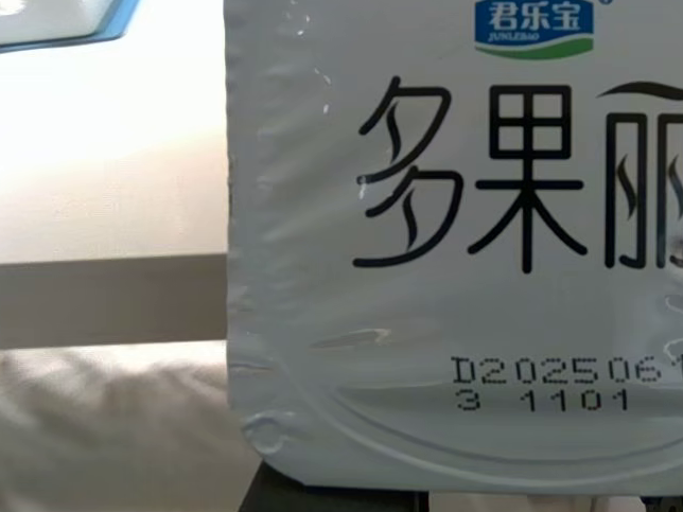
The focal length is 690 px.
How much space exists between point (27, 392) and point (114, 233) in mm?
459

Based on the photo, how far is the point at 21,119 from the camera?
622 millimetres

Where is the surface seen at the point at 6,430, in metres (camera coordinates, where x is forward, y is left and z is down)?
(0.880, 0.380, 0.202)

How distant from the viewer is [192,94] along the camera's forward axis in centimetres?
60.9

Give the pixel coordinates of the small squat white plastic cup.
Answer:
(549, 172)

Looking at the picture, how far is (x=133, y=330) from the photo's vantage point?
1.745ft

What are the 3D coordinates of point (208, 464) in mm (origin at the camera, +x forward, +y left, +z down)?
(850, 150, 244)

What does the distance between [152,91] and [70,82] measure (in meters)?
0.086

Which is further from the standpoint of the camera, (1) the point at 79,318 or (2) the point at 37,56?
(2) the point at 37,56

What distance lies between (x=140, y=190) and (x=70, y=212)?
4.8 centimetres

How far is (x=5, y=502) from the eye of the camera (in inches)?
36.08

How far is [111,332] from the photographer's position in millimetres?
538

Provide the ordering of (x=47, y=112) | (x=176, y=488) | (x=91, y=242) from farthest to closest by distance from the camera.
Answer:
(x=176, y=488), (x=47, y=112), (x=91, y=242)

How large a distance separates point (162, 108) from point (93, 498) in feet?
1.765

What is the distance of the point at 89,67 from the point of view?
671 mm

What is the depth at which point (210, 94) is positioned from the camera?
60.5 centimetres

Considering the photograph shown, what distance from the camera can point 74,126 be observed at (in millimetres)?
601

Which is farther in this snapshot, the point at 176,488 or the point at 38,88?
the point at 176,488
